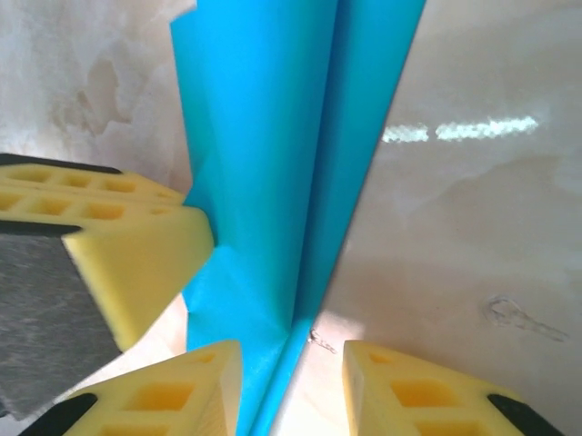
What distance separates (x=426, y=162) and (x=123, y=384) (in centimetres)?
7.3

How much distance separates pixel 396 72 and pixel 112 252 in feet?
0.237

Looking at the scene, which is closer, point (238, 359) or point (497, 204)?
point (497, 204)

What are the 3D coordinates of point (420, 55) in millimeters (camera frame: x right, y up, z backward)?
(25, 32, -68)

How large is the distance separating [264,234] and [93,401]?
0.158 feet

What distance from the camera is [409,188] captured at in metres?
0.076

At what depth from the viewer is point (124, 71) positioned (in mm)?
130

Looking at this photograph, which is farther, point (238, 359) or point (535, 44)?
point (238, 359)

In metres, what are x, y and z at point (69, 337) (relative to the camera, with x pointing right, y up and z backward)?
(-0.048, -0.025, -0.076)

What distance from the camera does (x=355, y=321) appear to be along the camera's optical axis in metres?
0.094

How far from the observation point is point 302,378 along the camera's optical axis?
0.112 meters

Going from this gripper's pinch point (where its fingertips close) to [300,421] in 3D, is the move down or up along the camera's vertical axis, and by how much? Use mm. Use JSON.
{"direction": "down", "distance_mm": 31}

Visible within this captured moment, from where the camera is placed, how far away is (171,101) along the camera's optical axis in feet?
0.386

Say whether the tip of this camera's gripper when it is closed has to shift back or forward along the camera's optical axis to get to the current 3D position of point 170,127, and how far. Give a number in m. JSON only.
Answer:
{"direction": "forward", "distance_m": 0.028}

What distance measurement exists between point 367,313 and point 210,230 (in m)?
0.050

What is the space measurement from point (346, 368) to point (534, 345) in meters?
0.040

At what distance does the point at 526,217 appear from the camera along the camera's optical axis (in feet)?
0.209

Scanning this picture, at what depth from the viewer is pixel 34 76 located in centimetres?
18.3

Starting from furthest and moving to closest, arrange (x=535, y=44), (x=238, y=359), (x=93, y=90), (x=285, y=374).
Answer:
(x=93, y=90) > (x=285, y=374) > (x=238, y=359) > (x=535, y=44)

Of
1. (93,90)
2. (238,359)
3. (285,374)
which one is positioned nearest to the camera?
(238,359)

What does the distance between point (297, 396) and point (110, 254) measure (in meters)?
0.075

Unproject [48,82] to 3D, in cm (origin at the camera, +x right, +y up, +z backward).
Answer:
(-12.0, 6.9, -17.4)

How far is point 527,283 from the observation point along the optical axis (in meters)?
0.066

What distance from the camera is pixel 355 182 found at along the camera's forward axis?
82 millimetres

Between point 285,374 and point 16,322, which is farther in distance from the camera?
point 285,374

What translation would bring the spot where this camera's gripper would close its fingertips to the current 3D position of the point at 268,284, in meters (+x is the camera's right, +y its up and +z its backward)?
(-0.007, 0.019, -0.001)

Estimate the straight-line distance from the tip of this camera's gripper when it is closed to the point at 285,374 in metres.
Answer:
0.021
